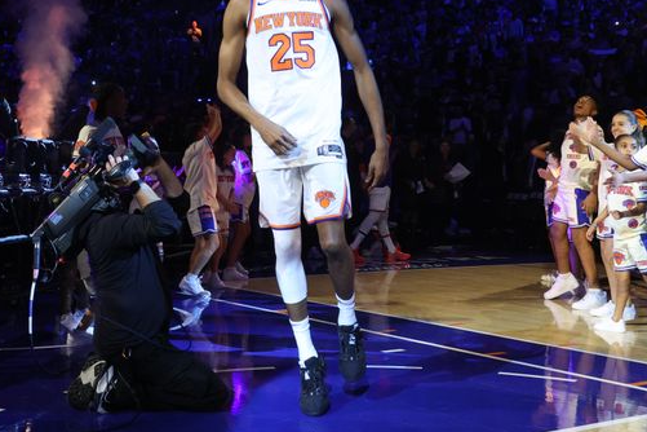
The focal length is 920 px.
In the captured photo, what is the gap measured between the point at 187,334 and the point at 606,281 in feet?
18.9

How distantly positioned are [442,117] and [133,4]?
9.79 metres

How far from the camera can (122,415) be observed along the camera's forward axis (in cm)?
464

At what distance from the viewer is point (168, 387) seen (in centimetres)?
468

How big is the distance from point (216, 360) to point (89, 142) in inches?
74.8

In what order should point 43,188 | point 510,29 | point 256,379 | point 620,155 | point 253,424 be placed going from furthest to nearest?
point 510,29 > point 43,188 > point 620,155 > point 256,379 > point 253,424

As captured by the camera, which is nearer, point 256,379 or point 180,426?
point 180,426

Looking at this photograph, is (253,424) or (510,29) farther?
(510,29)

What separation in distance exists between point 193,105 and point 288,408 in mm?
12974

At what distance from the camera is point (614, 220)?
23.9 feet

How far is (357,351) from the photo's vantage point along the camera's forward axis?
16.5ft

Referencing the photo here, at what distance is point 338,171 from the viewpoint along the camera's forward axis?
4.82 m

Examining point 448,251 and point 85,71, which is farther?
point 85,71

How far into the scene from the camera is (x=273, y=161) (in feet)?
15.8

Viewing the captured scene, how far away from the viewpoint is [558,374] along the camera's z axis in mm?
5631

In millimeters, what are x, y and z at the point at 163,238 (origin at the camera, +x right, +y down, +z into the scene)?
(-833, 117, 4769)

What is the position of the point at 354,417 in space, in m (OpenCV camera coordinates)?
(0.15, 0.98, 4.52)

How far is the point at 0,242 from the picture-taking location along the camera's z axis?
7150 mm

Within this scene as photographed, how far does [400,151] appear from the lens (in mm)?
14815

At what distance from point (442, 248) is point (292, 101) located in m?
10.6

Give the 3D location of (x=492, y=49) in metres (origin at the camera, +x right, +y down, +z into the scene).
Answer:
(3.51, -3.44, 18.92)

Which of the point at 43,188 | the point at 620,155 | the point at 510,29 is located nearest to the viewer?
the point at 620,155

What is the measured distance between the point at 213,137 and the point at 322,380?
17.9 feet
